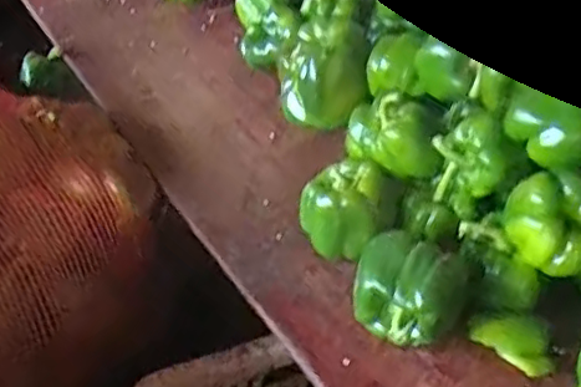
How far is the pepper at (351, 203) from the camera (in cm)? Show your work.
Endpoints: (318, 254), (397, 179)
Real size: about 9.5 cm
Apparent size = sqrt((397 - 318)^2 + (254 - 179)^2) = 109 px
Focal length: about 740 px
Depth = focal length * real size / apparent size = 740 * 9.5 / 109 = 64.5 cm
